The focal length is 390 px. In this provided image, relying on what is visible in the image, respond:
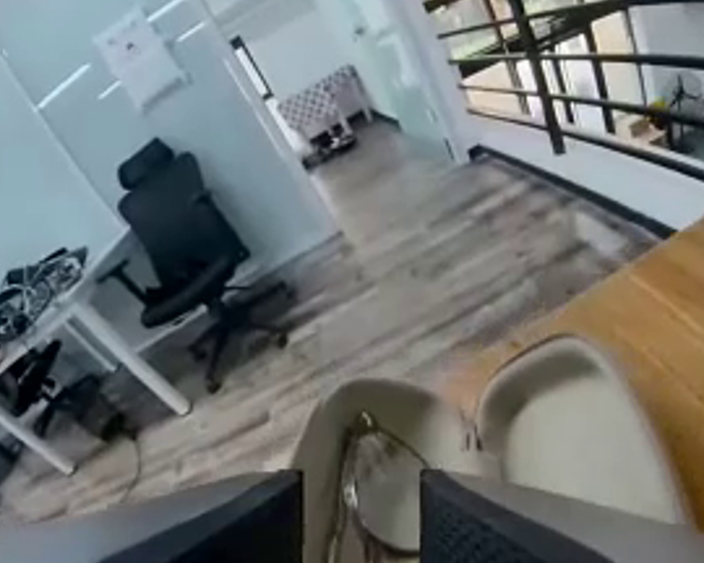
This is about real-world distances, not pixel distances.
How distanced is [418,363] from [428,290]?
0.378 m

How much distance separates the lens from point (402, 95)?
2715 millimetres

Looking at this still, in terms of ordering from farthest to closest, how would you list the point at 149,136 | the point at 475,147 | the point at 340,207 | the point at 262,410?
the point at 340,207 > the point at 475,147 > the point at 149,136 > the point at 262,410

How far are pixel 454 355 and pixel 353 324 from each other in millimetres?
537

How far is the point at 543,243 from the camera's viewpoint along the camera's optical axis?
145.5 centimetres

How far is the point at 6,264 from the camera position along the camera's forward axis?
2.269m

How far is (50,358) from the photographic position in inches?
94.00

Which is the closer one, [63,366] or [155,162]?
[155,162]

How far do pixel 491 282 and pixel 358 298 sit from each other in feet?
2.060

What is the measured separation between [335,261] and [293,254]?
1.409ft

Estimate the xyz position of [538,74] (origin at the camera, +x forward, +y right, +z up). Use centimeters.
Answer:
(155.9, 83.9, 94.5)

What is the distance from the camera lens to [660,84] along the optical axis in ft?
16.745

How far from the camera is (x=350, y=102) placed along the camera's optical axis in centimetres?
449.1

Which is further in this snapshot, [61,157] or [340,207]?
[340,207]

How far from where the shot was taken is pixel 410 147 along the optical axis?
3.137 meters

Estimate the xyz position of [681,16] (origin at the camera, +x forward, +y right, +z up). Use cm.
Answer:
(453.6, 538.7, 438.8)

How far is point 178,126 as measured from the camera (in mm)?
2065

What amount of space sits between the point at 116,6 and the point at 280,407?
2206mm

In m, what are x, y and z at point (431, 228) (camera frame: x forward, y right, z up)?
(1.970, 0.403, 0.272)

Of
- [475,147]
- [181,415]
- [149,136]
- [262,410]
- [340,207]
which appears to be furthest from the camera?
[340,207]

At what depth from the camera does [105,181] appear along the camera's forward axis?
2137 millimetres

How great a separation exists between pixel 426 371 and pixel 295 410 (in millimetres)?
525

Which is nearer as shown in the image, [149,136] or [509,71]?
[149,136]
